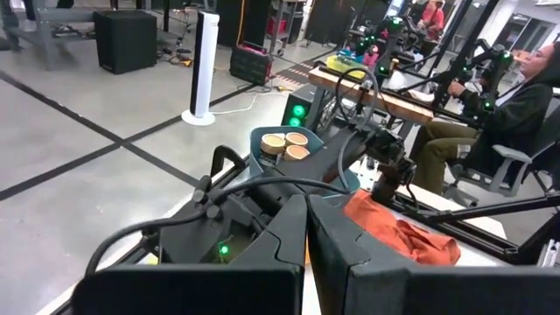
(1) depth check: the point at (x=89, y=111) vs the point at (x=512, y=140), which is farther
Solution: Between the point at (x=89, y=111) and the point at (x=512, y=140), the one lying at greater depth is the point at (x=89, y=111).
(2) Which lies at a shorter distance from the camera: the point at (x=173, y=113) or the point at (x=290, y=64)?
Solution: In the comparison between the point at (x=173, y=113) and the point at (x=290, y=64), the closer to the camera is the point at (x=173, y=113).
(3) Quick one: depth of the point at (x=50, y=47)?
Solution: Measured from the camera, the point at (x=50, y=47) is 9.4 feet away.
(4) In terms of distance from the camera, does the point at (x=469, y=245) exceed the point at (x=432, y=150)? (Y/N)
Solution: N
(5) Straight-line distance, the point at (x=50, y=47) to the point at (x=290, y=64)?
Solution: The segment joining the point at (x=50, y=47) and the point at (x=290, y=64) has a length of 11.8 feet.
